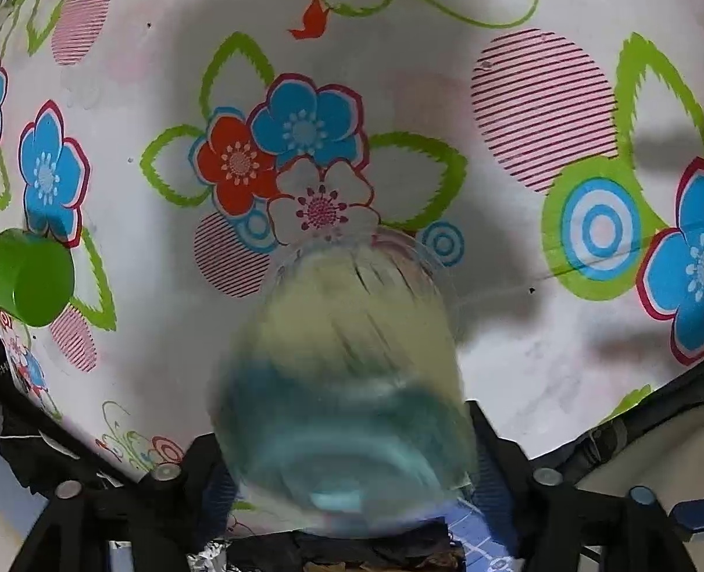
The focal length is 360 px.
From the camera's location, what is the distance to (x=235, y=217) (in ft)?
0.451

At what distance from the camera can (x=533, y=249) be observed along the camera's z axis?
0.119 metres

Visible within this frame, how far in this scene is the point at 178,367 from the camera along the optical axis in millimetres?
174

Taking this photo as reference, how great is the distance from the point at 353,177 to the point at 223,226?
57mm

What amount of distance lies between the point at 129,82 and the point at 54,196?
0.088 meters

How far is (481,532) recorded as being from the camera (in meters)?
0.691

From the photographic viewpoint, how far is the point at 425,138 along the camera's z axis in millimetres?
114

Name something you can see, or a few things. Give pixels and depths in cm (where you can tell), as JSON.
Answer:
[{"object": "desk", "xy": [525, 358], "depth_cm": 13.4}, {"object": "cup", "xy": [350, 387], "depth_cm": 6.3}, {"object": "green cap", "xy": [28, 276]}]

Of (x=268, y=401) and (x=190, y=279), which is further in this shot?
(x=190, y=279)

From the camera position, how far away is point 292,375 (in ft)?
0.213

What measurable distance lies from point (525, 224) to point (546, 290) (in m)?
0.027

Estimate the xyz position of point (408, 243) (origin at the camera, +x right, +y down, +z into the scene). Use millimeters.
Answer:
(21, -15, 128)

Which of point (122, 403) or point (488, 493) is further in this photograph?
point (122, 403)

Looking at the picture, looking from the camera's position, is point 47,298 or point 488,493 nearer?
point 488,493

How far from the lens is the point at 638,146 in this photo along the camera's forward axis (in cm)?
9.6

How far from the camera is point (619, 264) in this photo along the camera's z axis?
113 millimetres

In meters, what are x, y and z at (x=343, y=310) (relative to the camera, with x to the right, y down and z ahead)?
(-0.002, 0.005, 0.074)

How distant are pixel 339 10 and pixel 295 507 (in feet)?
0.504
